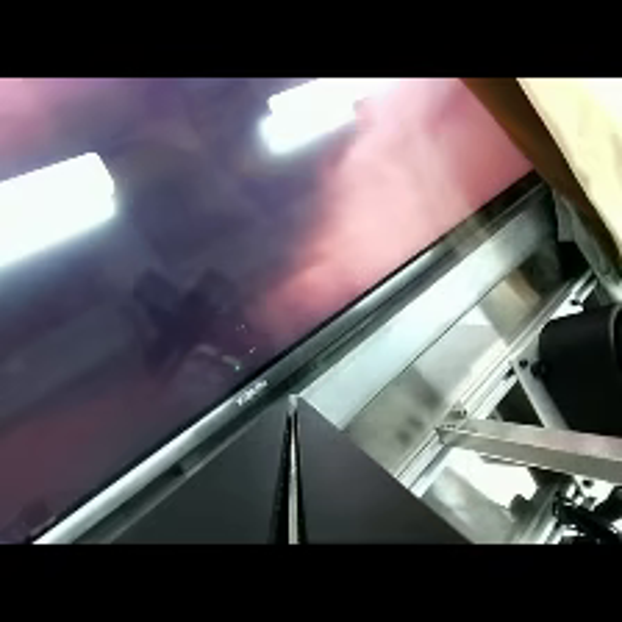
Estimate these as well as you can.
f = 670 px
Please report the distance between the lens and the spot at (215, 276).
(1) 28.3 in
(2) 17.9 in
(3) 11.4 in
2
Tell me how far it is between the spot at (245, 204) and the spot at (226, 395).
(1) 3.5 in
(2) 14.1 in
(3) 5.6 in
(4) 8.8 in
3
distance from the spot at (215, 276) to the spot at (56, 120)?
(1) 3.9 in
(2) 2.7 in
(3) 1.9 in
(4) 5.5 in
4
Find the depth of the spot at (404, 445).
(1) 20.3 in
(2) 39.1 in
1
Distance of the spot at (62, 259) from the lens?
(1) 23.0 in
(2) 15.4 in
2
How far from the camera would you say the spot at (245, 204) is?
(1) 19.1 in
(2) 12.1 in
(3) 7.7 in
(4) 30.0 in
1
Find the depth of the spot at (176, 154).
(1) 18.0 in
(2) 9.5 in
1
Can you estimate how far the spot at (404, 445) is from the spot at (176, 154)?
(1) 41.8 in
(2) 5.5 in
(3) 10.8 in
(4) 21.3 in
3
